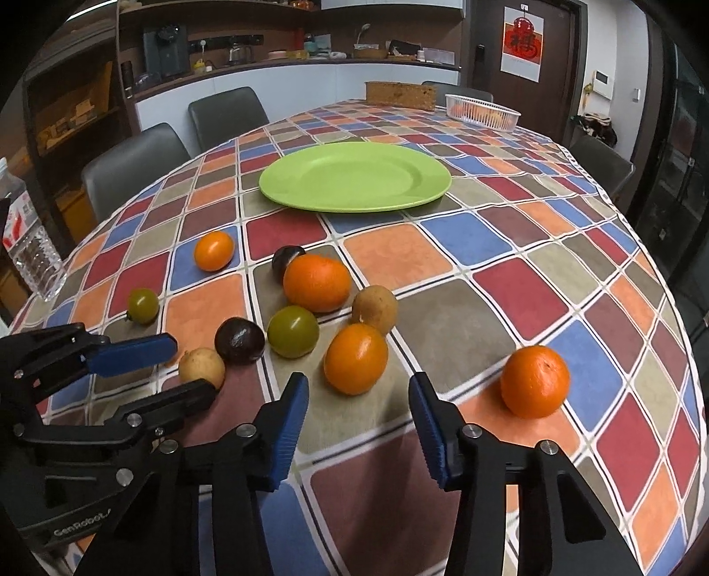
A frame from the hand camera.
which is deeper the small orange @ (356, 358) or the big orange @ (317, 282) Answer: the big orange
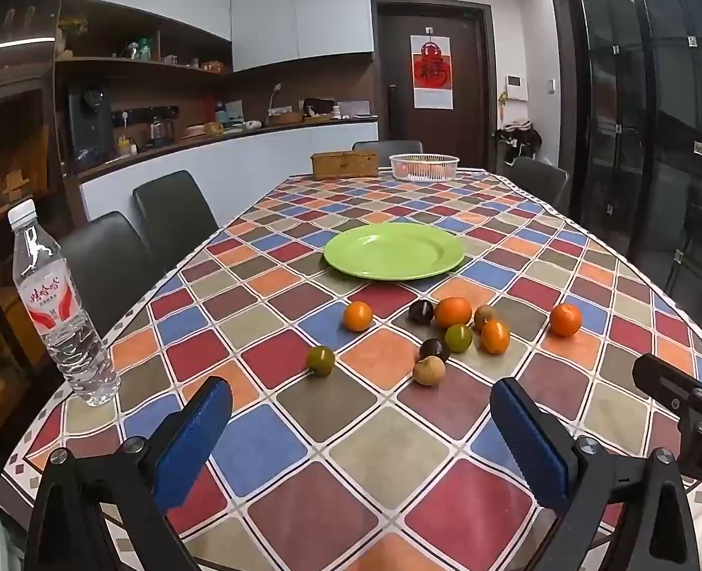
which is deeper the empty green plate @ (394, 251) or the lone orange @ (565, 320) Answer: the empty green plate
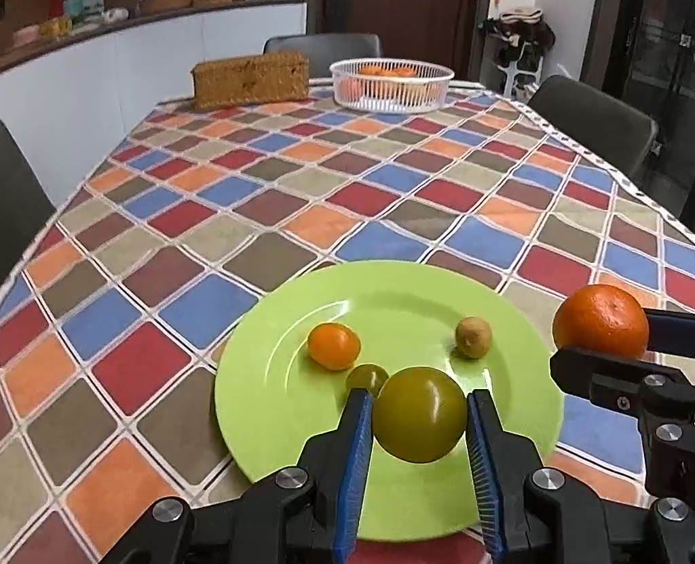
which is deeper the wicker box @ (251, 81) or the small green fruit @ (368, 377) Answer: the wicker box
